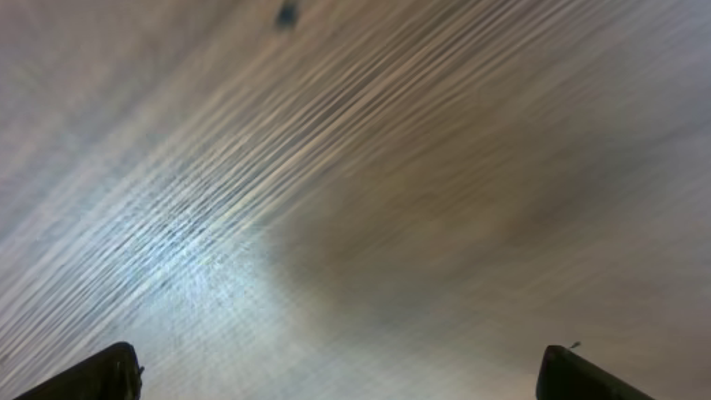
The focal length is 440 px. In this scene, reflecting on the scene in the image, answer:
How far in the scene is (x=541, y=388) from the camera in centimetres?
9.6

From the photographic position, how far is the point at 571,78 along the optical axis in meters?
0.12

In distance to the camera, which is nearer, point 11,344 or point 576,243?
point 576,243

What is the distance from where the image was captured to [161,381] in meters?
0.15

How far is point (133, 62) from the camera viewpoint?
0.14m

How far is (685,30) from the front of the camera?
0.12 meters

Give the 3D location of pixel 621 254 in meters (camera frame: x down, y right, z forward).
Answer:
(0.015, 0.074, 0.125)

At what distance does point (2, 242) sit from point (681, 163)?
214 millimetres

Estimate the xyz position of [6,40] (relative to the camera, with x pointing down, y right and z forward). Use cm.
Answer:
(-5.2, -11.4, 13.9)

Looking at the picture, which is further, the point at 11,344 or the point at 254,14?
the point at 11,344

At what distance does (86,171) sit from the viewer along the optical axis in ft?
0.46

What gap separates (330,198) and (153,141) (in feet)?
0.20

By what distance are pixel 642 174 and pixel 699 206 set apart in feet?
0.06

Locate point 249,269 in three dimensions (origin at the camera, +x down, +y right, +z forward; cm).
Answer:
(2.2, -3.4, 13.9)

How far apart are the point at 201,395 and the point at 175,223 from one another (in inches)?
2.35

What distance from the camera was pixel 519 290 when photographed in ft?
0.42

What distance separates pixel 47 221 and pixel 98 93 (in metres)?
0.05

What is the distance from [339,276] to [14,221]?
0.12 m

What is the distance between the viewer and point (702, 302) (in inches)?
4.87

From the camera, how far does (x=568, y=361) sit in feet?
0.28

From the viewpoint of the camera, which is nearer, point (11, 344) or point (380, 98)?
point (380, 98)
